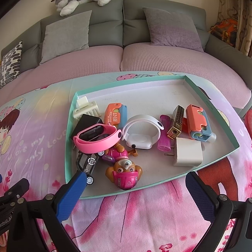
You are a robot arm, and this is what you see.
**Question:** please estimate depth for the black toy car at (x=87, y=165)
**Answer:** ~150 mm

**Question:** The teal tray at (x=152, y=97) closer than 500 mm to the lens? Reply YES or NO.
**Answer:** YES

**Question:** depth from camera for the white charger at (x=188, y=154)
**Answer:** ~149 mm

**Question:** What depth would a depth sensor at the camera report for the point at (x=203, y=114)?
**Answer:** ~178 mm

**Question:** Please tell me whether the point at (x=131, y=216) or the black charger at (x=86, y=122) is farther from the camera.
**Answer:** the black charger at (x=86, y=122)

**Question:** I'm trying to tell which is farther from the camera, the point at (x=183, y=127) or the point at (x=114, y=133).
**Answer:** the point at (x=183, y=127)

